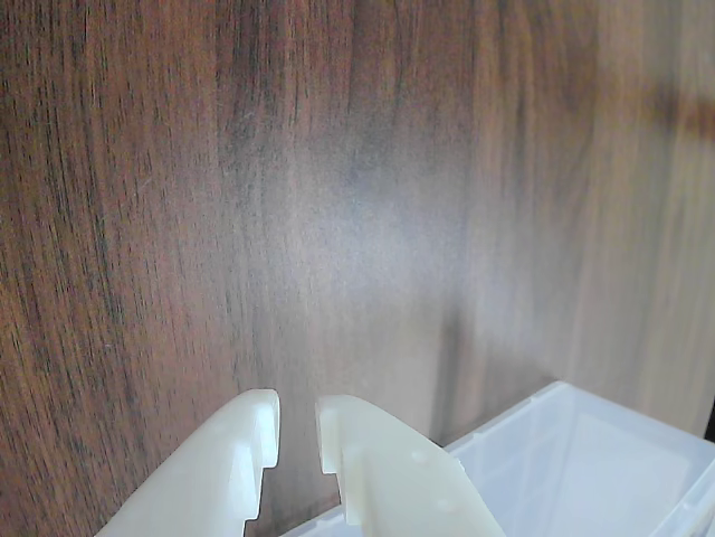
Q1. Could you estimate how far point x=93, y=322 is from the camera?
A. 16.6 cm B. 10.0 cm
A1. A.

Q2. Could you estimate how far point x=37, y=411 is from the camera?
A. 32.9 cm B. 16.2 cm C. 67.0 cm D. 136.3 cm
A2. B.

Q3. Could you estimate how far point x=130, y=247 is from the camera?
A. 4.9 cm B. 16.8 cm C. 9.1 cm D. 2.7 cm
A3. B.

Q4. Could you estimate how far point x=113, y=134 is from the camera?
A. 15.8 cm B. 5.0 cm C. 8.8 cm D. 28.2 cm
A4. A.

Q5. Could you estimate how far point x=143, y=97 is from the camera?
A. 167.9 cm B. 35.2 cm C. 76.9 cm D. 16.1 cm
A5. D.

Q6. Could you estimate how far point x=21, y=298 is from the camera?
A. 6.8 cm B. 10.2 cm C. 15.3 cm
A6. C.

